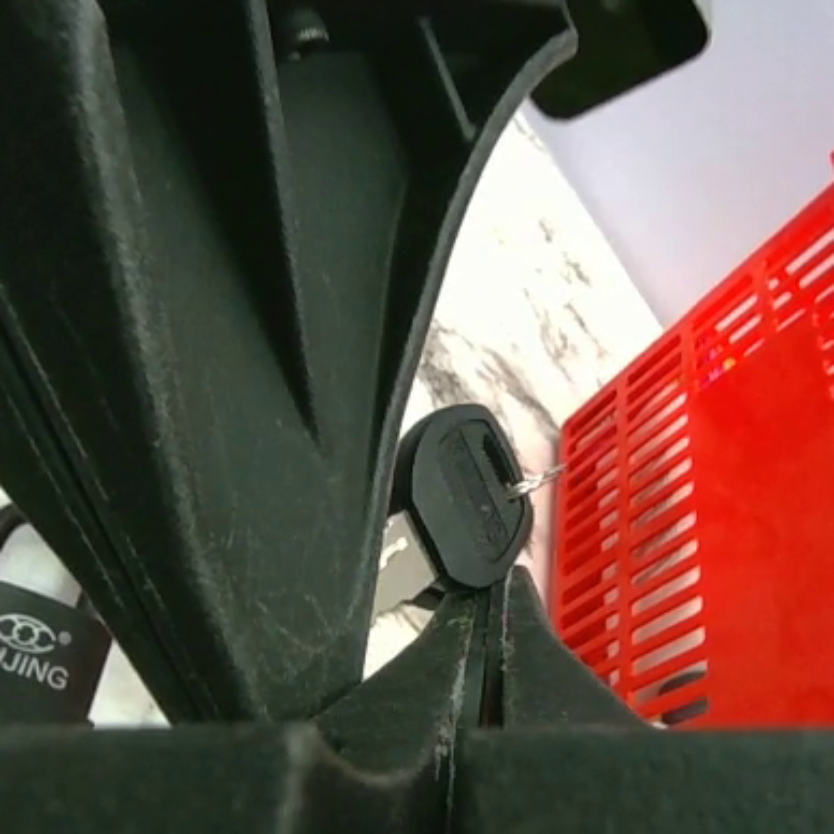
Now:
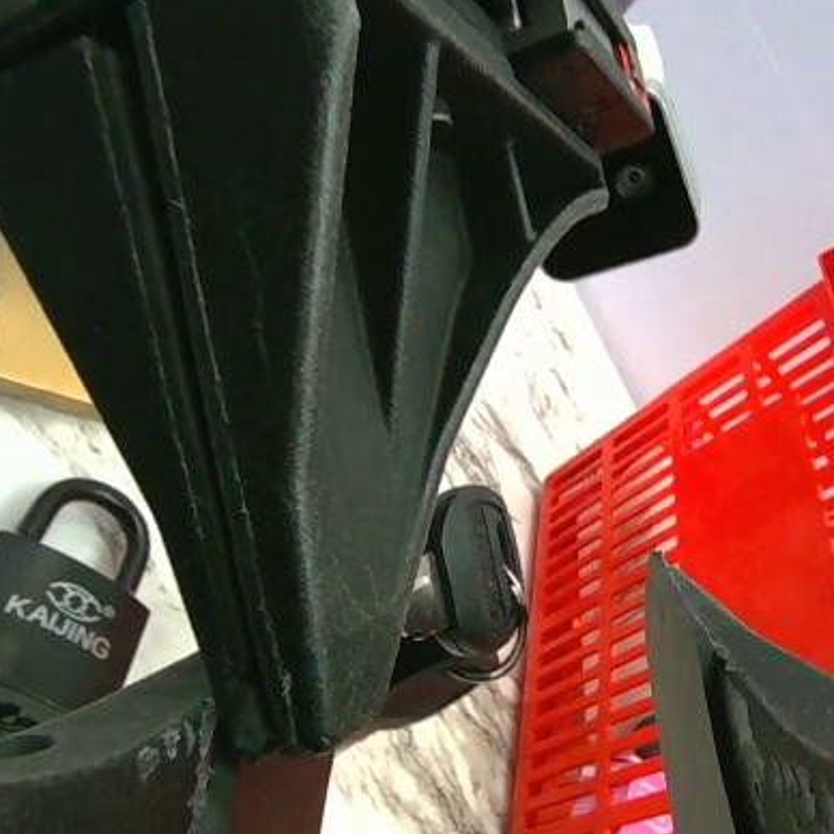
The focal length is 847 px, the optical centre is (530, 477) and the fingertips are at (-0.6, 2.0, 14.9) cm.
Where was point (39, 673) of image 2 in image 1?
out of view
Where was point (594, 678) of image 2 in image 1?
[615, 640]
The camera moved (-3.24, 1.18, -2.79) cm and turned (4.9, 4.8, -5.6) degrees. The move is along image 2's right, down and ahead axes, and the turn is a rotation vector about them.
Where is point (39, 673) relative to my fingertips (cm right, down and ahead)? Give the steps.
In image 1: out of view, so can't triangulate
Estimated depth ≈ 23.1 cm
Right of the camera = (x − centre x) × depth ÷ focal length = (39 − 530) × 23.1 ÷ 847 = -13.4 cm
Down from the camera = (y − centre y) × depth ÷ focal length = (673 − 477) × 23.1 ÷ 847 = 5.3 cm
From the fingertips = (right, down, depth) − fingertips = (-13.4, 5.3, 23.1) − (-0.6, 2.0, 14.9) = (-12.8, 3.3, 8.2) cm
Between the fingers? no
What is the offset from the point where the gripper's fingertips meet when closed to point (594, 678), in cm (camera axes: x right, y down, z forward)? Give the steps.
In image 1: (615, 640)
Lens distortion: small
With the camera's turn undone = (615, 640) rotated by (-4.9, -4.8, 5.6) degrees = (525, 720)
Disparity in x = 525 − 594 = -69 px
Pixels from centre = 525 − 530 = -5 px
Depth = (focal length × move right − pixels from centre × move ahead) ÷ disparity = (847 × (-3.24) − (-5) × (-2.79)) ÷ (-69) = (-2744.28 − 13.95) ÷ (-69) = -2758.23 ÷ (-69) = 40.0 cm
Right of the camera = (x − centre x) × depth ÷ focal length = (594 − 530) × 40.0 ÷ 847 = 3.0 cm
Down from the camera = (y − centre y) × depth ÷ focal length = (678 − 477) × 40.0 ÷ 847 = 9.5 cm
From the fingertips = (right, down, depth) − fingertips = (3.0, 9.5, 40.0) − (-0.6, 2.0, 14.9) = (3.6, 7.5, 25.1) cm
Between the fingers? no
